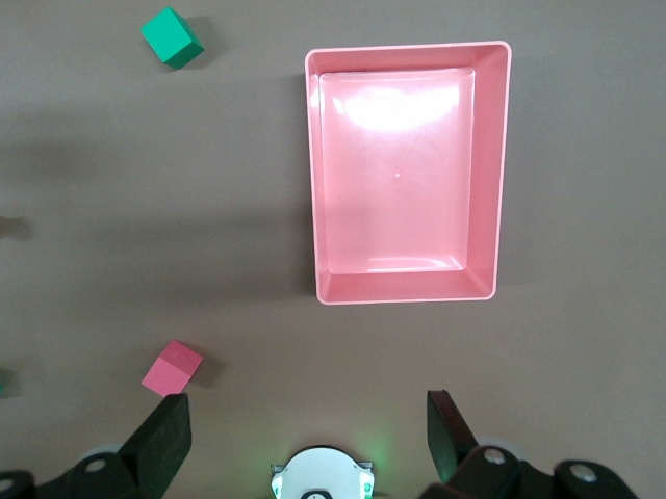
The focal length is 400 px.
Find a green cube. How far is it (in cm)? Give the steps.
Position in the image: (172, 38)
Edge pixels: (154, 51), (189, 27)
Size in pixels = √((189 - 154)² + (51 - 27)²) = 42 px
Real size ≈ 5.5 cm
Depth = focal length · real size / size in pixels = 400 · 5.5 / 42 = 52.4 cm
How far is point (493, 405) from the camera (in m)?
0.706
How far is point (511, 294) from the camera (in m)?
0.649
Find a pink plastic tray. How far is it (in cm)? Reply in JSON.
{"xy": [408, 120], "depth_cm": 57.9}
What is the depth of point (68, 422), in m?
0.732
